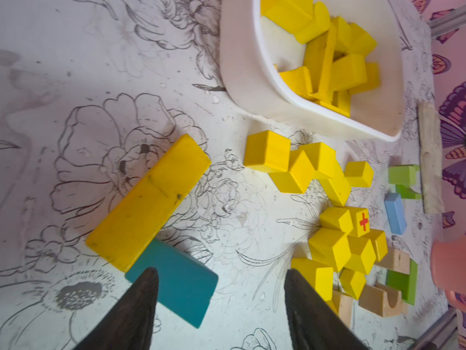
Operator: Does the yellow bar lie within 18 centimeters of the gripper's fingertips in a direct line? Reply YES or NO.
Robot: YES
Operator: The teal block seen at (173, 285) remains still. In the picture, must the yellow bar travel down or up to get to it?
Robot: down
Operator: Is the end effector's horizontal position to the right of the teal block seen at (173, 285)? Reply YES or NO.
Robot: YES
